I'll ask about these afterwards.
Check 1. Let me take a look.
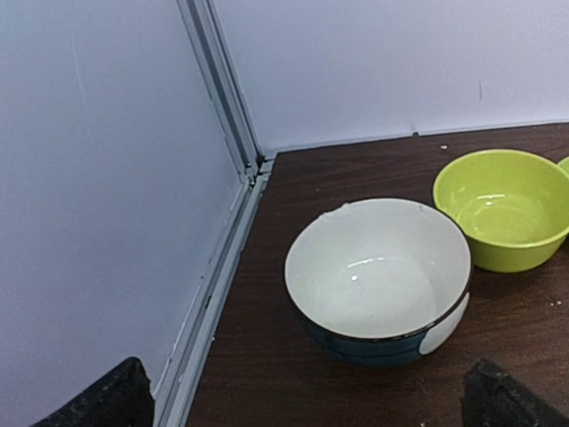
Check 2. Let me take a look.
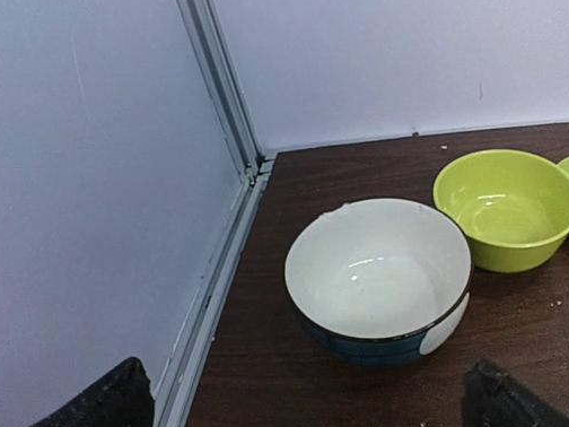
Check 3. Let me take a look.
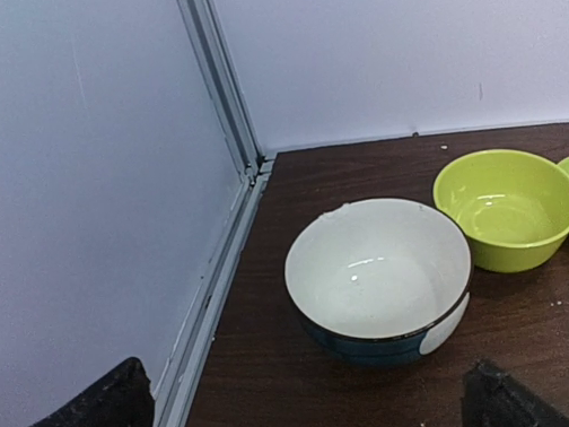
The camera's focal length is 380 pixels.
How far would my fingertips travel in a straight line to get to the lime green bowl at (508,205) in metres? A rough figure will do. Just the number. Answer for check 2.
0.26
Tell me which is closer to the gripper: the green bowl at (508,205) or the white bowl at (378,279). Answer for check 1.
white bowl
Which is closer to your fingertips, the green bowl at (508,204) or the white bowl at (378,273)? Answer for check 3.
white bowl
